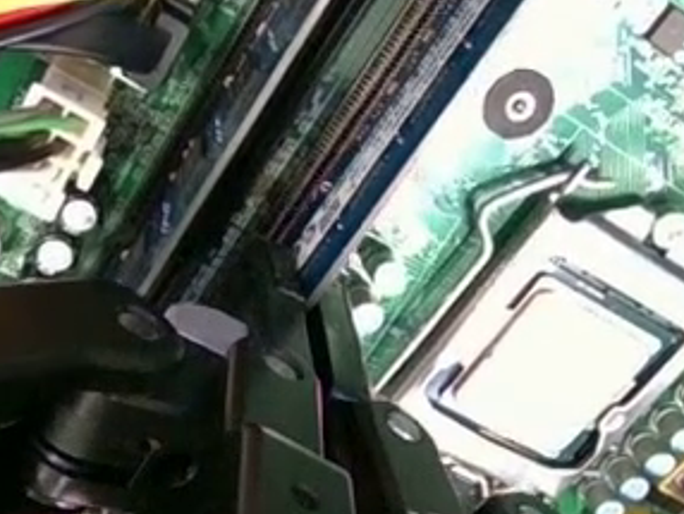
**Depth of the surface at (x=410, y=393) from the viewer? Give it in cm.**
Approx. 18.8 centimetres.

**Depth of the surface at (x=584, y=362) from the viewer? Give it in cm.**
Approx. 19.1 centimetres.

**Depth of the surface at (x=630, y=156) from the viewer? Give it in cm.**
Approx. 17.9 centimetres.

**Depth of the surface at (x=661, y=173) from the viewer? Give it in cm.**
Approx. 18.1 centimetres.

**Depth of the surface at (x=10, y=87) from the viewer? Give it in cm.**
Approx. 15.5 centimetres.

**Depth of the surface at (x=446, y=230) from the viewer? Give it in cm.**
Approx. 17.9 centimetres.

